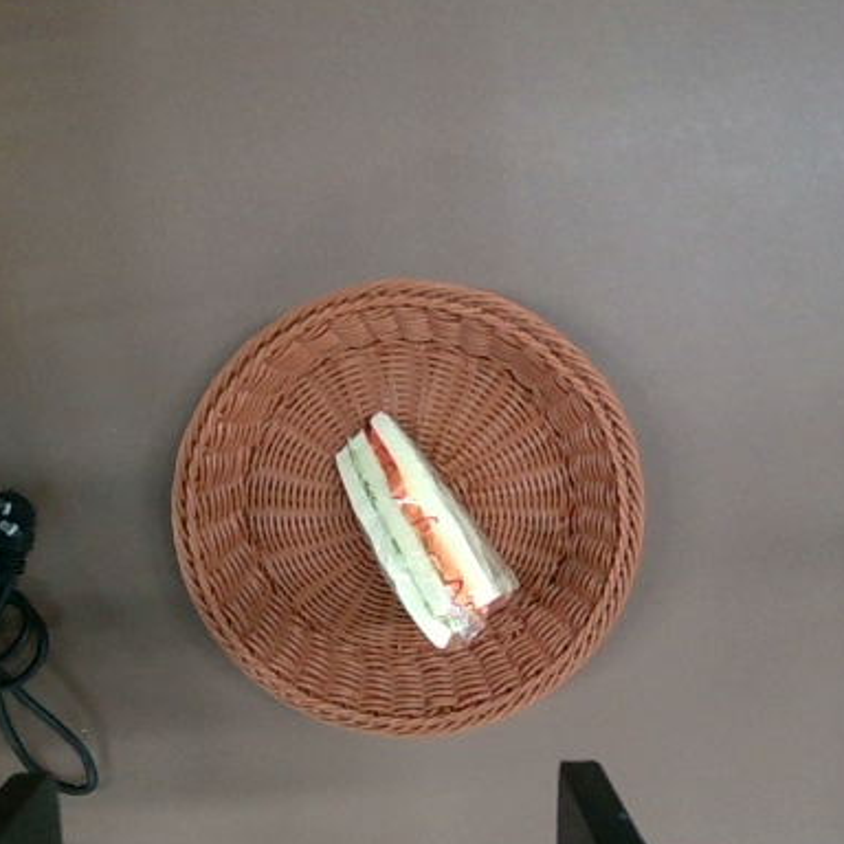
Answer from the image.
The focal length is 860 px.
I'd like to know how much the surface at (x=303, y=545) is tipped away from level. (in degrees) 2
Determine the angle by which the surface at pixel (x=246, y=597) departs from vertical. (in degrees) 33
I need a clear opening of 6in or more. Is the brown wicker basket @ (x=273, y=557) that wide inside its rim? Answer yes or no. yes
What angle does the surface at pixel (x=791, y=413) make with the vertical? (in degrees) 90
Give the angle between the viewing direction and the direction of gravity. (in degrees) 9
